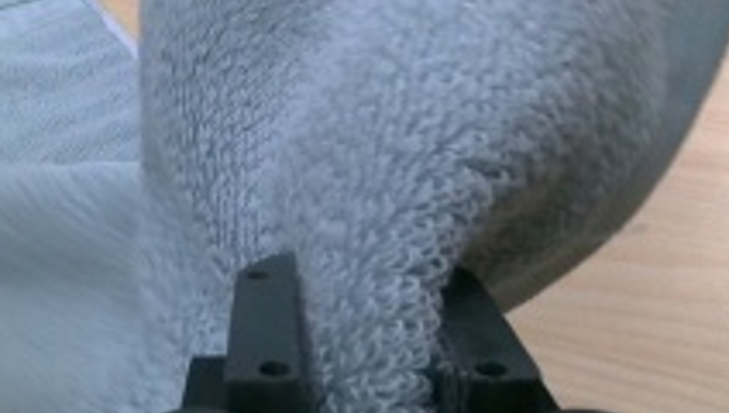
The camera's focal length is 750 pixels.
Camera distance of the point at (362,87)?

The point at (362,87) sits 0.096 meters from the camera.

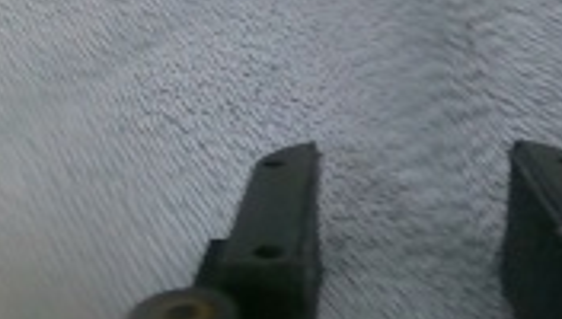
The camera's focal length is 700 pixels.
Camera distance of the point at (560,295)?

The point at (560,295) sits 0.077 meters from the camera.

